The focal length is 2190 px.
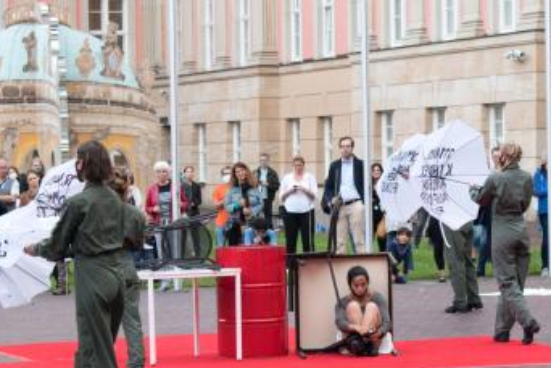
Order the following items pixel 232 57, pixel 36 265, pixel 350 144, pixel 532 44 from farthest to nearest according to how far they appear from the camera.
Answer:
pixel 232 57
pixel 532 44
pixel 350 144
pixel 36 265

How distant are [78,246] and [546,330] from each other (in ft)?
28.4

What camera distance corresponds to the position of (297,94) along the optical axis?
59.3 metres

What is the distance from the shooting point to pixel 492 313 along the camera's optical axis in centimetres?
2410

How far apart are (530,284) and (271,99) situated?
106 ft

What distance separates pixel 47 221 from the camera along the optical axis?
18930mm

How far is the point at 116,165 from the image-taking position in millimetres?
19037

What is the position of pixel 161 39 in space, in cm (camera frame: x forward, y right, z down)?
(6822, -353, -448)

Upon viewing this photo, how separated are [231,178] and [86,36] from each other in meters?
19.3

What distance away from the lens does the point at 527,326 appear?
19993mm

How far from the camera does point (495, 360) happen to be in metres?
18.7

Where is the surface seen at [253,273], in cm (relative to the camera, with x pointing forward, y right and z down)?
(1950, -19, 79)

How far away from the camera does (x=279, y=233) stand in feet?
142

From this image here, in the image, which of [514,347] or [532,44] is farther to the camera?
[532,44]

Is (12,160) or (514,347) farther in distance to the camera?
(12,160)

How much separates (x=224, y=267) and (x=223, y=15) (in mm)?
43736

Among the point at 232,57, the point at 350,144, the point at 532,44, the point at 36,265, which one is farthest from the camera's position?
the point at 232,57

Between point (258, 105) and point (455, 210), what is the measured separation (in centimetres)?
3742

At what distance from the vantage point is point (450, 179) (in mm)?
23527

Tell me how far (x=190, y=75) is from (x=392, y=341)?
45968 mm

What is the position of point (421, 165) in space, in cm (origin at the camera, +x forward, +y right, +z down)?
(2383, 158, -20)

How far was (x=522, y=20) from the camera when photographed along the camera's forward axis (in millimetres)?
47410

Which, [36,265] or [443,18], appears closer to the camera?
[36,265]
